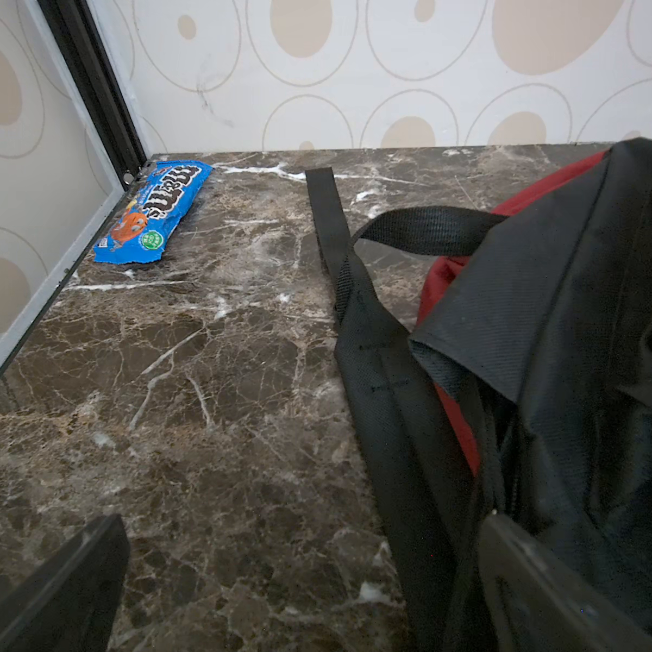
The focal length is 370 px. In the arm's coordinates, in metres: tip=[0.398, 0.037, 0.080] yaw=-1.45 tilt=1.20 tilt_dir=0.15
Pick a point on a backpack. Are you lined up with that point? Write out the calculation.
Backpack: at (548, 417)
Going straight down, the gripper lands at: (315, 583)
Gap right in the picture ~ 0.084 m
Gap up in the picture ~ 0.035 m
Picture right, in the arm's axes = (cos(yaw), sin(yaw)) = (cos(-1.45), sin(-1.45)) = (0.121, -0.993)
Picture up, in the arm's axes = (-sin(yaw), cos(yaw)) = (0.993, 0.121)
Move = gap right * picture right + gap up * picture up = 0.084 * (0.121, -0.993) + 0.035 * (0.993, 0.121) = (0.045, -0.079) m
Target = tip + move = (0.398, 0.037) + (0.045, -0.079) = (0.443, -0.042) m
Length of the move = sqrt(0.045**2 + (-0.079)**2) = 0.091 m
Lined up (within 0.02 m)? 0.091 >= 0.02, so no
